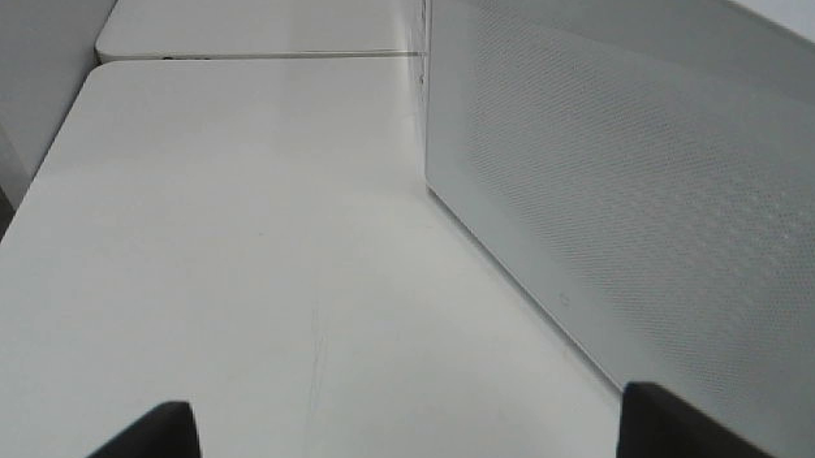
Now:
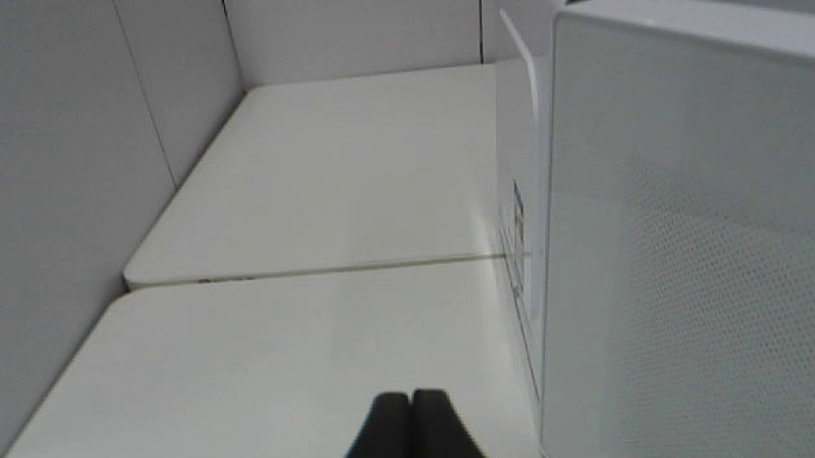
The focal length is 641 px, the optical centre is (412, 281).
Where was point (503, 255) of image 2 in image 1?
[415, 53]
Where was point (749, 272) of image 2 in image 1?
[525, 37]
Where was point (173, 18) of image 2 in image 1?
out of view
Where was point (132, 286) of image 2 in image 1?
[104, 59]
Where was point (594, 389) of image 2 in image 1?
[455, 128]
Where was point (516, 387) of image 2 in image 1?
[414, 146]
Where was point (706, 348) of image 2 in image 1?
[507, 88]
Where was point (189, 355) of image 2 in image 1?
[164, 115]
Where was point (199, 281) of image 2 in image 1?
[163, 59]
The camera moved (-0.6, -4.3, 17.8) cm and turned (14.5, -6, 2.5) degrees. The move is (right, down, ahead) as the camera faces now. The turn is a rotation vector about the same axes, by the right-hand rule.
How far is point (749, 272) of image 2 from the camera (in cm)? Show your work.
Same point in image 1: (525, 37)
Lens distortion: small
Corrected for the turn = (525, 37) rotated by (-14.5, 6, -2.5) degrees = (580, 201)
Shift in x = 580 - 749 = -169 px
Pixels from centre = 580 - 412 = 168 px
Depth = (focal length × move right - pixels from centre × move ahead) / shift = (641 × (-0.6) - 168 × 17.8) / (-169) = (-384.6 - 2990.4) / (-169) = -3375 / (-169) = 20.0 cm
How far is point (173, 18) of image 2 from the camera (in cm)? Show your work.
Same point in image 1: out of view, so can't triangulate
Depth ≈ 75.4 cm
